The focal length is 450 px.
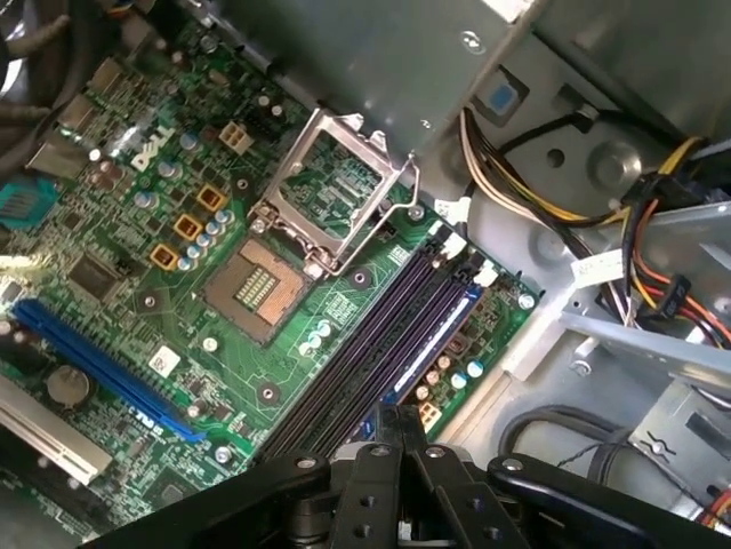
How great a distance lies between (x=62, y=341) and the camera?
0.215m

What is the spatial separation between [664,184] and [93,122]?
25.8 cm

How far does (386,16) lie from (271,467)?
0.113m

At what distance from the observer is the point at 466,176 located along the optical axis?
236 millimetres

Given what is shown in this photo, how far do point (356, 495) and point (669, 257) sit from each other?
0.614ft

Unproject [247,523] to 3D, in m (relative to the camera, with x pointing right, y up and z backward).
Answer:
(-0.024, -0.049, -0.089)

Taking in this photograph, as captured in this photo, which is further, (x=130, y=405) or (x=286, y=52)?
(x=130, y=405)

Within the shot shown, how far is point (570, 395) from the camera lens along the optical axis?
0.811 feet

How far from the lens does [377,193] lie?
0.205 meters

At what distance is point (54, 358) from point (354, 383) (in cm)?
15.0

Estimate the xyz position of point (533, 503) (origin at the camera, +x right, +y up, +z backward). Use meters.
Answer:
(0.037, -0.050, -0.099)

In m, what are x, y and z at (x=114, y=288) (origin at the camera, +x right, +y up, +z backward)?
(-0.125, -0.004, -0.223)

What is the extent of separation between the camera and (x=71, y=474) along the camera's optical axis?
0.695 feet

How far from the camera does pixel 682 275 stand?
0.686 feet

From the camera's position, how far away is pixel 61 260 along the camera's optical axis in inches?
8.77

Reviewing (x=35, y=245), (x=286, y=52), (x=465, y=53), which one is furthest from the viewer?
(x=35, y=245)

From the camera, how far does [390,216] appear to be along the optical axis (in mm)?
226

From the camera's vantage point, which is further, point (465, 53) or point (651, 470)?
point (651, 470)

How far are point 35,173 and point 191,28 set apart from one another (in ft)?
0.328

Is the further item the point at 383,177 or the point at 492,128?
the point at 492,128

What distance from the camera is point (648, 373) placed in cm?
21.5

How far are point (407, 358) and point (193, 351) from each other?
0.107 meters

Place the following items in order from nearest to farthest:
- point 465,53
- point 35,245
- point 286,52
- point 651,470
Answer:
point 465,53 < point 286,52 < point 35,245 < point 651,470
